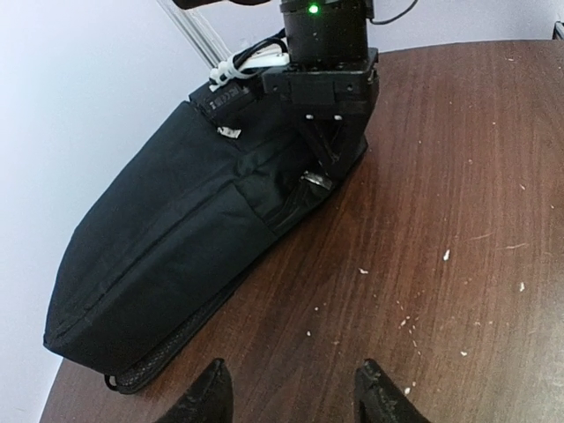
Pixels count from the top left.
Tell me the distance between the camera and the surface at x=216, y=110.
1: 9 inches
2: 16 inches
3: 3 inches
4: 5 inches
1
how far between the surface at x=216, y=110 and the surface at x=499, y=111
1: 17 inches
2: 7 inches
3: 11 inches
4: 26 inches
3
Judge whether the surface at x=113, y=166 lies more than 40 inches away from the camera.
1: Yes
2: No
2
